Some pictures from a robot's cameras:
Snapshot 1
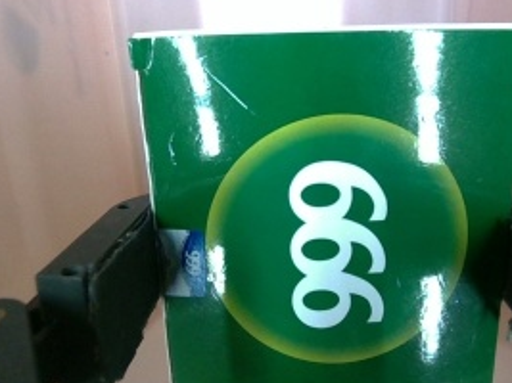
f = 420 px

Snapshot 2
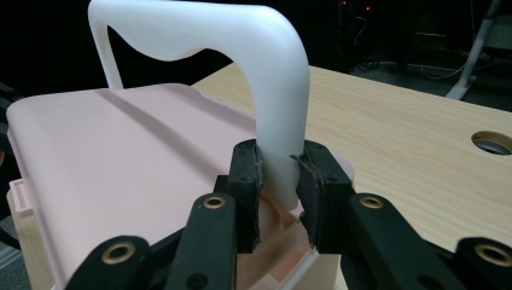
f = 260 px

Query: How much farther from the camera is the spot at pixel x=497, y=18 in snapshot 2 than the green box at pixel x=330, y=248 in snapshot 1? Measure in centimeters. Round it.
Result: 112
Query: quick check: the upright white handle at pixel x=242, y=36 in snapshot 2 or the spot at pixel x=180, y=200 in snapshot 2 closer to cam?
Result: upright white handle at pixel x=242, y=36 in snapshot 2
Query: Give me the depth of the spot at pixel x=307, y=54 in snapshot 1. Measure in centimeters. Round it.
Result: 8
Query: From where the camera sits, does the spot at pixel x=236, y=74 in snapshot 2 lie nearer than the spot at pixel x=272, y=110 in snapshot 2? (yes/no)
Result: no
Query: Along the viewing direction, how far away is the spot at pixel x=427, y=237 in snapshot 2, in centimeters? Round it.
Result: 27
